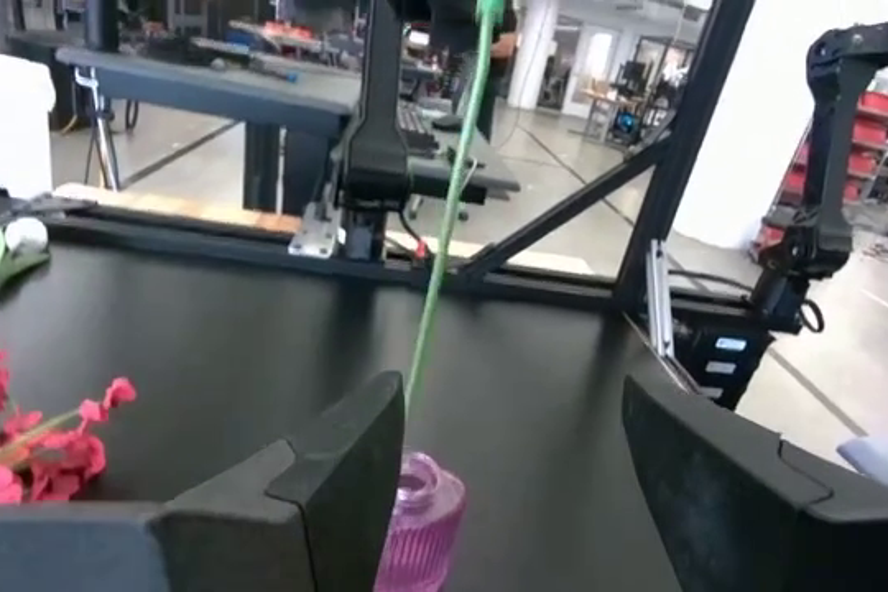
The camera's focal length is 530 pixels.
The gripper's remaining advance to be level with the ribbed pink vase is 12 cm.
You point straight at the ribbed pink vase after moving 3 cm to the left and 13 cm down.
